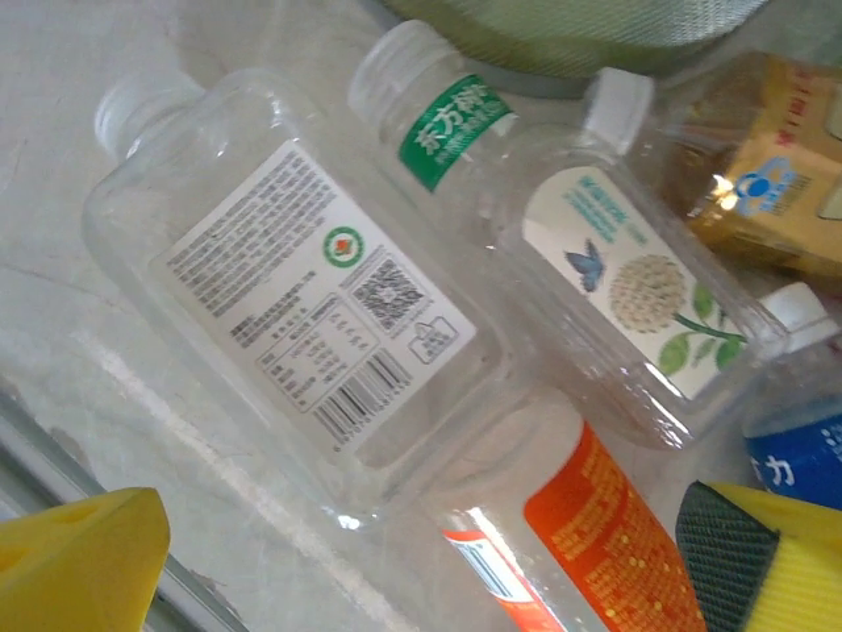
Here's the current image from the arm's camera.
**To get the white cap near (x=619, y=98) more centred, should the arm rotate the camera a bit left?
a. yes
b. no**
b. no

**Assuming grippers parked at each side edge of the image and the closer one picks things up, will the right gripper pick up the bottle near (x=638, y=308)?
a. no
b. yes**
b. yes

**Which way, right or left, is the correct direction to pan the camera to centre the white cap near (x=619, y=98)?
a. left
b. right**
b. right

